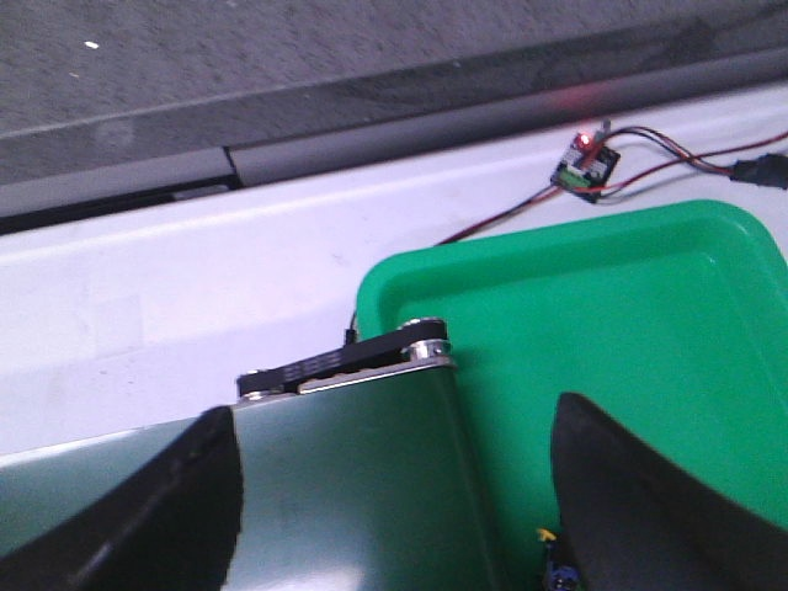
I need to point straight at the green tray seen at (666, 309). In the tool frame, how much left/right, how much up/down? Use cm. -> It's 16.8 cm right and 7.9 cm down in the gripper's frame.
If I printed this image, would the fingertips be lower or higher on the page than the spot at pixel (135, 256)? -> The fingertips are lower in the image.
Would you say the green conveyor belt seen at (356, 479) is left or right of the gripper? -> Easy: left.
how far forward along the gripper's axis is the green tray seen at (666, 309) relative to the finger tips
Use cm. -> 25.4 cm from the fingertips.
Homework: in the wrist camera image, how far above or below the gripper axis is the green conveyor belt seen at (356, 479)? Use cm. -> Around 11.2 cm down, I think.
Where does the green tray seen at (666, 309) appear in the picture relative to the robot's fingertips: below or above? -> In the picture, the green tray seen at (666, 309) is above the robot's fingertips.
